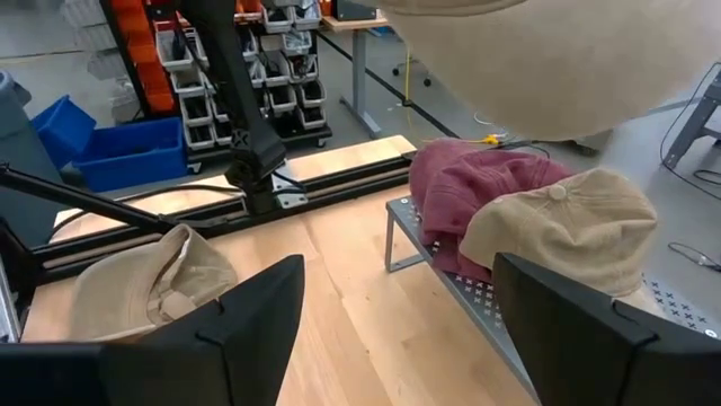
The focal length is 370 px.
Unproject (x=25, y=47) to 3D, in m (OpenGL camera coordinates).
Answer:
(-2.930, 1.363, -3.116)

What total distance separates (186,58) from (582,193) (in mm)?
2061

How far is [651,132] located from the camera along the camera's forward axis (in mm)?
2679

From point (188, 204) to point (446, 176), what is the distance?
1.671 feet

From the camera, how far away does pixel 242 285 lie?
0.080 metres

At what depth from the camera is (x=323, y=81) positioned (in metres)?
3.331

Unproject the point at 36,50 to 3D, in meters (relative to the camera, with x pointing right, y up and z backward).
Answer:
(-2.863, 1.358, -3.147)

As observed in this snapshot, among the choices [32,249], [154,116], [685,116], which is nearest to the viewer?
[32,249]

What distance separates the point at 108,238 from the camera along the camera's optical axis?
59.6cm

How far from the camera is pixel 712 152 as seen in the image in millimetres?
2445

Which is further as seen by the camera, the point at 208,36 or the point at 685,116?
the point at 685,116

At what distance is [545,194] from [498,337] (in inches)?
5.84

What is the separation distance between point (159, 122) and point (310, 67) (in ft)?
3.249

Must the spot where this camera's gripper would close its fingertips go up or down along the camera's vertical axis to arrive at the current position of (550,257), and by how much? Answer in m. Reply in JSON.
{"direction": "down", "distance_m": 0.029}

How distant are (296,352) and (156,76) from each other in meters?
2.298

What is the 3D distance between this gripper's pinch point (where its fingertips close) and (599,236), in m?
0.305

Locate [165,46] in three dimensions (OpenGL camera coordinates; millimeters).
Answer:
(-1030, 825, -1874)

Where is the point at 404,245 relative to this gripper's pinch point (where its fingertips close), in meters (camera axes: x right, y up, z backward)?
(0.064, -0.052, -0.518)

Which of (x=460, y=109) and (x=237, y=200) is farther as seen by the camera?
(x=460, y=109)

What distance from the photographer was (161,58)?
1834 mm

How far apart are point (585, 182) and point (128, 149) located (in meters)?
2.494

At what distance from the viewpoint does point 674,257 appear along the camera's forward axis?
1.721m

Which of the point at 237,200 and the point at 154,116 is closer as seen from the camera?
the point at 237,200

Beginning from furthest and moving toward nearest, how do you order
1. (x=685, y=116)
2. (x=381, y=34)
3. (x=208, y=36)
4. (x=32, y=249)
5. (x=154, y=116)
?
(x=381, y=34)
(x=685, y=116)
(x=154, y=116)
(x=32, y=249)
(x=208, y=36)

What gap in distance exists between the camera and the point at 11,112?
1.200 m

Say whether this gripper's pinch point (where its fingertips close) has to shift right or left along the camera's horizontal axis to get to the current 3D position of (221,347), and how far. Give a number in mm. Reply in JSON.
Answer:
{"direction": "left", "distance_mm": 33}

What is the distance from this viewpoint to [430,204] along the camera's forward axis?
0.412 m
